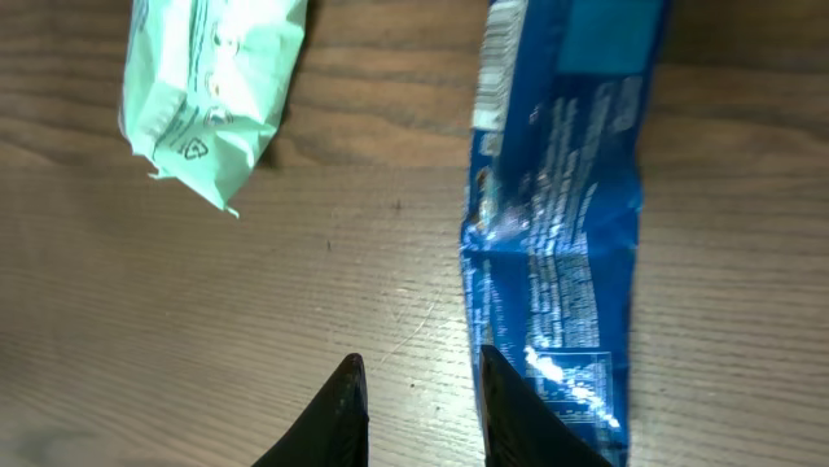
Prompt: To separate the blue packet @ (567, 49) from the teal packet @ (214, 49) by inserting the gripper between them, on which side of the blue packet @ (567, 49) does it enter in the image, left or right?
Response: left

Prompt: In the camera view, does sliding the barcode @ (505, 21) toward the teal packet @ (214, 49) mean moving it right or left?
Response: left

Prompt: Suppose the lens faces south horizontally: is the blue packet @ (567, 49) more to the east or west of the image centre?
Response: west

